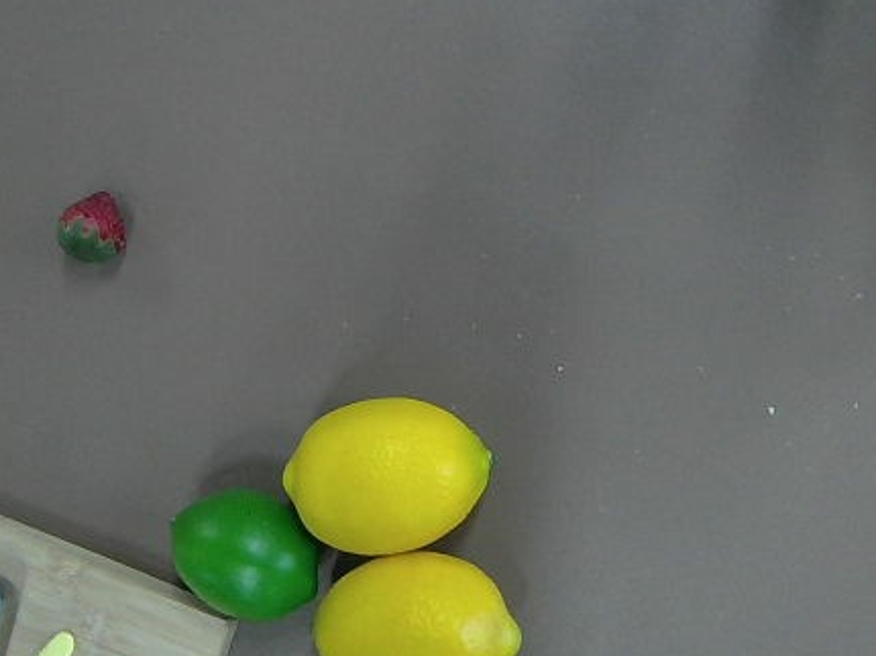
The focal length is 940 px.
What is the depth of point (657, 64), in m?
0.457
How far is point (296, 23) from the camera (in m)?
0.485
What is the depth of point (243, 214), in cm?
47.7
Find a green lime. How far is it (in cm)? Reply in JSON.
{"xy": [243, 551], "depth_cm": 41.1}
